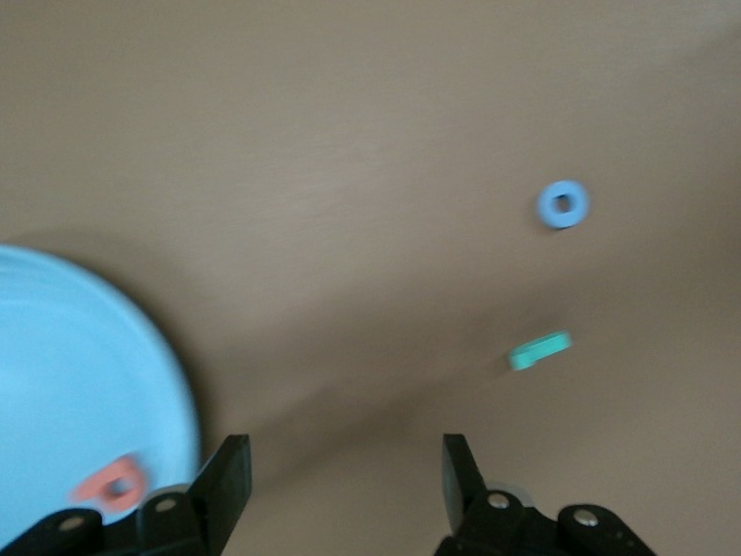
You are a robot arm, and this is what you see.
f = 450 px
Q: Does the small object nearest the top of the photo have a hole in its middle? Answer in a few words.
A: Yes, it has a hole.
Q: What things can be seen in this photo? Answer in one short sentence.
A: There is a blue plate with a pinkish-red piece on it, a small blue ring, a small teal piece and two black gripper fingers on a brownish surface.
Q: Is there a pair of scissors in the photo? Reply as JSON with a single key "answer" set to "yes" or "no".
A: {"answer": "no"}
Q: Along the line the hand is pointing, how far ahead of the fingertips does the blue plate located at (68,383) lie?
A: Around 6.5 cm forward.
